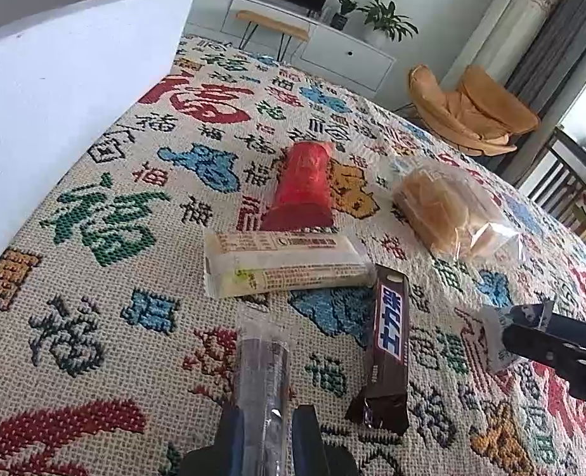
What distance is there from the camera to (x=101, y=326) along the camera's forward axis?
0.475 feet

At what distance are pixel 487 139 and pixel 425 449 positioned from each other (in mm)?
2019

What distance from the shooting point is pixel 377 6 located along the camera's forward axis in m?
2.44

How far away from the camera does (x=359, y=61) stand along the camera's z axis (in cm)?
259.6

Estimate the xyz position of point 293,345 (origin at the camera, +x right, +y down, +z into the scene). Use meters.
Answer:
(0.000, 0.051, 0.180)

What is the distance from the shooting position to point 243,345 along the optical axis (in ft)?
0.52

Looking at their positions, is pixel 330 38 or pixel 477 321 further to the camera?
pixel 330 38

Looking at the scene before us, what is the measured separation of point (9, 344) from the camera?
120 mm

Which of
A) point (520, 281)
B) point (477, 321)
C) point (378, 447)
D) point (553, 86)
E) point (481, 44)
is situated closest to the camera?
point (378, 447)

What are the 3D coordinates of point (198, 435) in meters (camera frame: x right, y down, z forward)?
(-0.035, 0.072, 0.129)

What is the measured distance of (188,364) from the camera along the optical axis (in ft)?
0.49

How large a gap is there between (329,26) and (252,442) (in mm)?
2848

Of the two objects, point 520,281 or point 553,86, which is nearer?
point 520,281

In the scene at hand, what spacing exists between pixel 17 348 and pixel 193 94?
0.984 feet

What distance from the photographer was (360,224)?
0.953ft

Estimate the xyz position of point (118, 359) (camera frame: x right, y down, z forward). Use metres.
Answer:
(-0.069, 0.046, 0.138)

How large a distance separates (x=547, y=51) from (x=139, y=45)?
288.6 cm

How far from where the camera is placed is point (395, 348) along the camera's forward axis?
180mm

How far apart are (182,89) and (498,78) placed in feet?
9.18

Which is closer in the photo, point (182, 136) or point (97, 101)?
point (97, 101)

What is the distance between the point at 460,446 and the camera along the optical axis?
17.3cm

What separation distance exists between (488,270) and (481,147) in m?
1.77

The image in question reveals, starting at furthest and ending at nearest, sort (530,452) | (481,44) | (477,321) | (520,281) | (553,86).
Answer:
(481,44), (553,86), (520,281), (477,321), (530,452)
